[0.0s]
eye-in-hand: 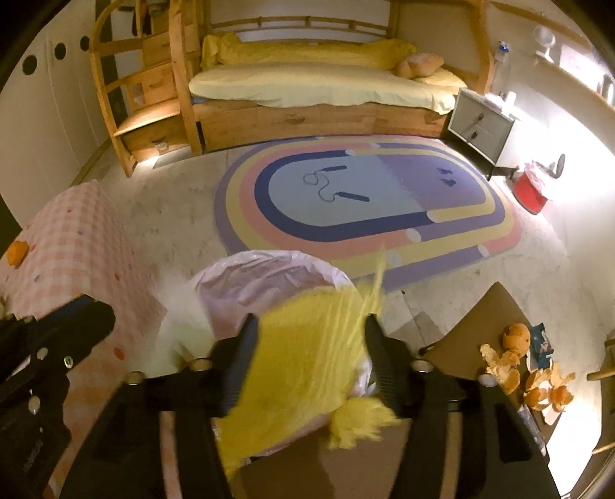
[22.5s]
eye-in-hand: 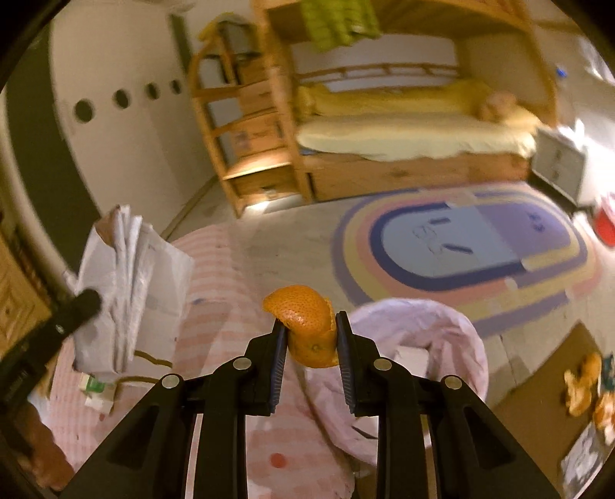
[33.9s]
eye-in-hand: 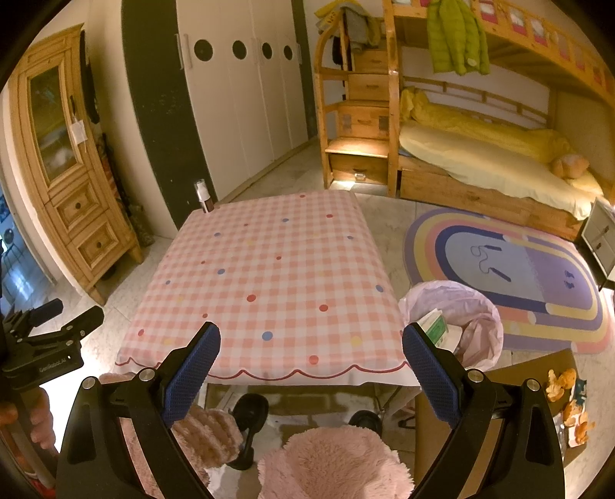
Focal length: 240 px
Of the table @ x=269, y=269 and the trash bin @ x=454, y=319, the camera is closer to the table.
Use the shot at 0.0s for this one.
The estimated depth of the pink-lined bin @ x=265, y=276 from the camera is 38 centimetres.
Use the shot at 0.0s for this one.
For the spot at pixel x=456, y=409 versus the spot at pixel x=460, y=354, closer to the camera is the spot at pixel x=456, y=409.
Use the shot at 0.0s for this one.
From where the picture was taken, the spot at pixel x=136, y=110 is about 96 centimetres away.
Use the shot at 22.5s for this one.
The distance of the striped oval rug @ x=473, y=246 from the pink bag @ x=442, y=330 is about 64 centimetres.
